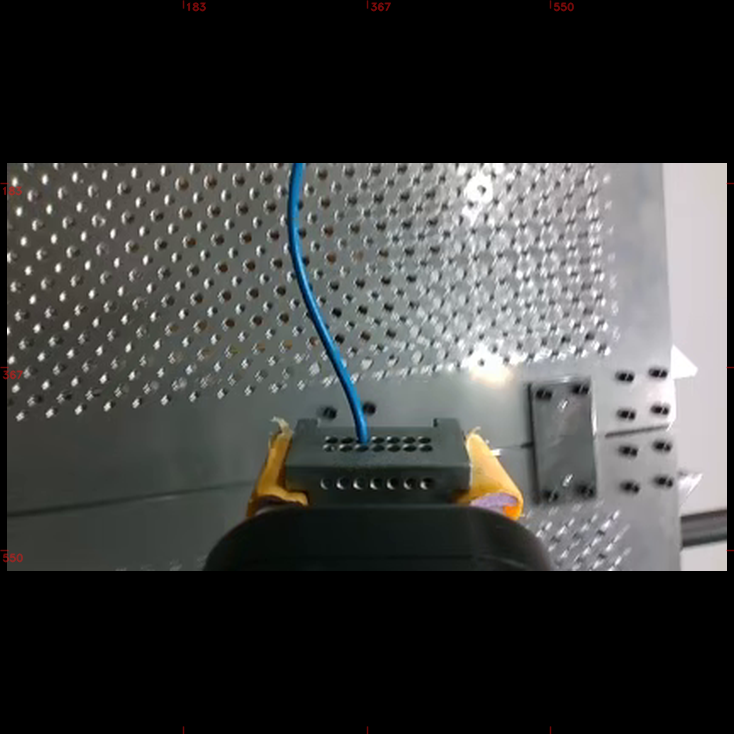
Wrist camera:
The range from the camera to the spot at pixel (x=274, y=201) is 37.6 centimetres.
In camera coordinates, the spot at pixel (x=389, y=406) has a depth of 39.7 centimetres.
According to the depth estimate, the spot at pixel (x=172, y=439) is 37.9 centimetres from the camera.
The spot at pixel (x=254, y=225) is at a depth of 37.6 centimetres.
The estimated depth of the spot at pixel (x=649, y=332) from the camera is 42.0 centimetres.
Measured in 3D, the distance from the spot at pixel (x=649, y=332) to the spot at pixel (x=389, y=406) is 22.3 centimetres.
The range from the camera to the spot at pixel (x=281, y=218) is 37.7 centimetres.
